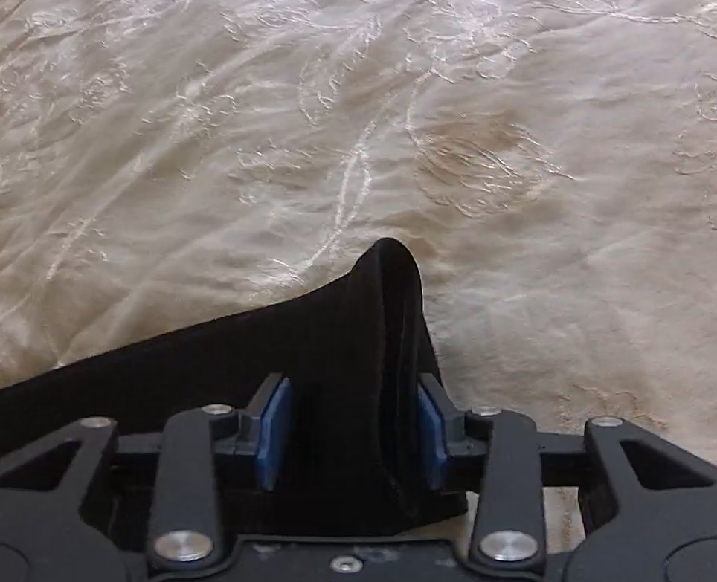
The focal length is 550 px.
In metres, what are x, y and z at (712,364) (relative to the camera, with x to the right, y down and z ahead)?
(0.128, 0.029, 0.170)

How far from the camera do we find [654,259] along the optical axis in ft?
0.631

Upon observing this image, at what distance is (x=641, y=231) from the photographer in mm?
198

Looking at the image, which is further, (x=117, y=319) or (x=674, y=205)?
(x=117, y=319)

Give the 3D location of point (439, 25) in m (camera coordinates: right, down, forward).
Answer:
(0.045, -0.143, 0.273)

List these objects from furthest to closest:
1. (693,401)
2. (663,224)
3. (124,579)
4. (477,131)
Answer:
1. (477,131)
2. (663,224)
3. (693,401)
4. (124,579)

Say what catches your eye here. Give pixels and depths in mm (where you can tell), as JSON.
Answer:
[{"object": "pants", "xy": [148, 377]}, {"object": "embroidered bedspread", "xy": [409, 25], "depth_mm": 279}]

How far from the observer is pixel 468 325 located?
8.16 inches

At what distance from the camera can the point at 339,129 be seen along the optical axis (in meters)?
0.261

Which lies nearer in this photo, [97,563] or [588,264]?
[97,563]

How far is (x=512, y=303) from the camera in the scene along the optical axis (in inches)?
8.08

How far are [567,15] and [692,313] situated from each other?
173 millimetres

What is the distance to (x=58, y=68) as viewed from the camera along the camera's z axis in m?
0.372

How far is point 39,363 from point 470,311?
22.3 centimetres

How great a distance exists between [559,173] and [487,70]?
70 millimetres

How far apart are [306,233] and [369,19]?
0.465ft

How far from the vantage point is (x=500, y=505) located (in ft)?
0.220

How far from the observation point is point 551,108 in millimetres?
233
